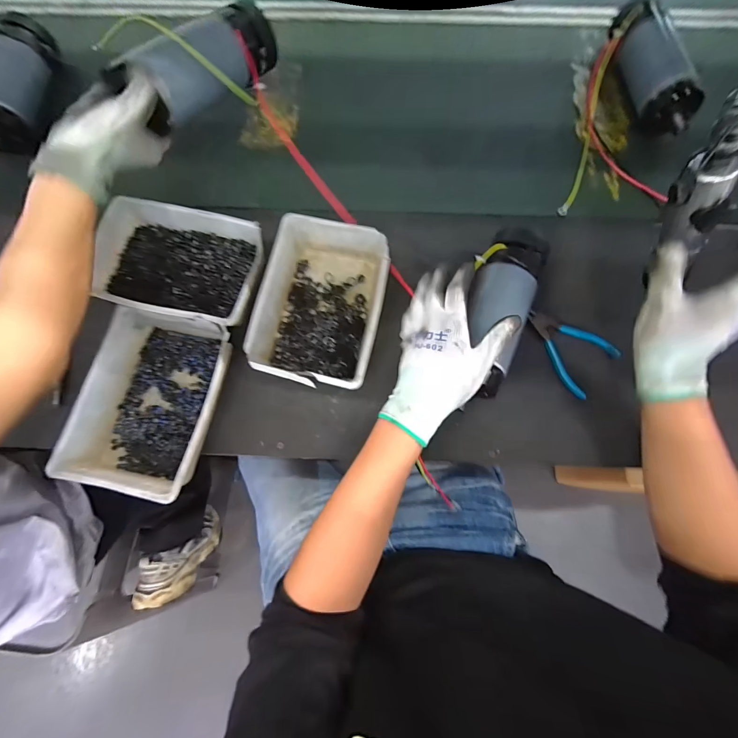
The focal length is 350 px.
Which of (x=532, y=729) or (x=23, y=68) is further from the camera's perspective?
(x=23, y=68)

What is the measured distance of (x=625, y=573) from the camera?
0.946 metres

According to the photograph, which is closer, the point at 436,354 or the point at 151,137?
the point at 436,354

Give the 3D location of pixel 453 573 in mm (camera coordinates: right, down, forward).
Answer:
(100, 241, 413)

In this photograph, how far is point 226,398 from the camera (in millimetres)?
447

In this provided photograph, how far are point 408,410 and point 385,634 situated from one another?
0.223 m

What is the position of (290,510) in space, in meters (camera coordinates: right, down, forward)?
(-0.127, 0.231, 0.578)

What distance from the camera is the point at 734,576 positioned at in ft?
1.054

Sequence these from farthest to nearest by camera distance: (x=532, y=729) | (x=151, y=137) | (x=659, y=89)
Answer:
(x=659, y=89) → (x=151, y=137) → (x=532, y=729)

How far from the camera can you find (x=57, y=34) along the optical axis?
2.003ft

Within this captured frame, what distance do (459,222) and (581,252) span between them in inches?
7.31

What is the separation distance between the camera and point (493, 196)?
583mm

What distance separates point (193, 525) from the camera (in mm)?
789

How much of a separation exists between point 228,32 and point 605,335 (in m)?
0.602

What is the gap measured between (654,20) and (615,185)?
261mm

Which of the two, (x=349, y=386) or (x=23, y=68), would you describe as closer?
(x=349, y=386)

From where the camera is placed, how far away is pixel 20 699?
41.75 inches

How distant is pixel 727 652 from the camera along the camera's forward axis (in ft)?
0.932

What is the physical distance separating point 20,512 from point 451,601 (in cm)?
53.0

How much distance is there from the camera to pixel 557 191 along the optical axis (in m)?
0.519

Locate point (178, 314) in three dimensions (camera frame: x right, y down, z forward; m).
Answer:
(-0.225, -0.065, 0.425)

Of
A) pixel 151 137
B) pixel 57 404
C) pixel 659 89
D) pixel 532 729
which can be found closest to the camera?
pixel 532 729

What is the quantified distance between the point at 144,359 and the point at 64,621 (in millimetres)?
544
